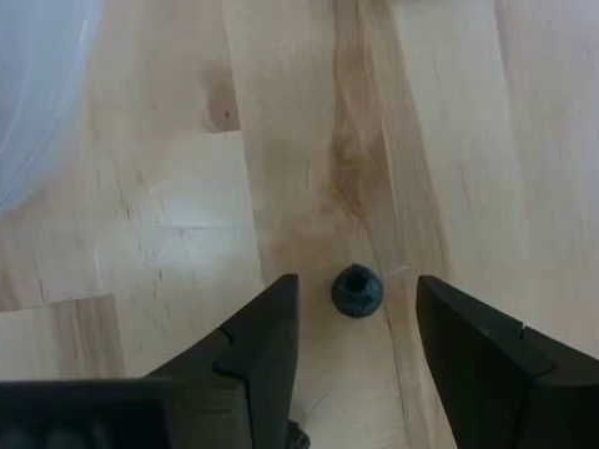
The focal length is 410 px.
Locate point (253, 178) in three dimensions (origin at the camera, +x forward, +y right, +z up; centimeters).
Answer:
(12.7, -1.4, 1.4)

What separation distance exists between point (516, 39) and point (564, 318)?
0.096 meters

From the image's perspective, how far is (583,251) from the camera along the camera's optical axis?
13.0cm

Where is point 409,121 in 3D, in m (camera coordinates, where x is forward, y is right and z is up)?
(0.129, 0.036, 0.033)

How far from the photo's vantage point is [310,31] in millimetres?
128

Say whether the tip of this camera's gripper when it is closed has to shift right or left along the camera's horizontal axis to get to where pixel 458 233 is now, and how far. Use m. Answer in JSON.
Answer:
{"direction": "right", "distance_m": 0.033}

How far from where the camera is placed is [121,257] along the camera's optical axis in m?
0.125

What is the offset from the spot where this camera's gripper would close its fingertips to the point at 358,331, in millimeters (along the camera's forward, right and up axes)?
(19, 0, -15)

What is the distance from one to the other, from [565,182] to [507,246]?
0.030m

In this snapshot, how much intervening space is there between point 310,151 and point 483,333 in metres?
0.077

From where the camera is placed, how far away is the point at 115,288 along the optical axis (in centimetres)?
12.5

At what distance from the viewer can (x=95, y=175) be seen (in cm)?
12.6

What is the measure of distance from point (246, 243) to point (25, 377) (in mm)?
75

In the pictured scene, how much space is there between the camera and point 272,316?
79 millimetres

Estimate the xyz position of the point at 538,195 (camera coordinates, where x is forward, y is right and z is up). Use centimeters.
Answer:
(13.0, 8.0, 1.0)

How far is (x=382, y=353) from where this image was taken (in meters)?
0.127

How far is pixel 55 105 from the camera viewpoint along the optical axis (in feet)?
0.408

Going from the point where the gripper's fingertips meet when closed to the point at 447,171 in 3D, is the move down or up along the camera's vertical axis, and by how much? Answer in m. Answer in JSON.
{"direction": "up", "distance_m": 0.036}

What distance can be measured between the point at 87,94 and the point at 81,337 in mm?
73

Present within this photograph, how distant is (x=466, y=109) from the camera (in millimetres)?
129

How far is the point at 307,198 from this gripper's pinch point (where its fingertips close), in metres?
0.036

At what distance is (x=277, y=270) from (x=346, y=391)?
1.72 inches
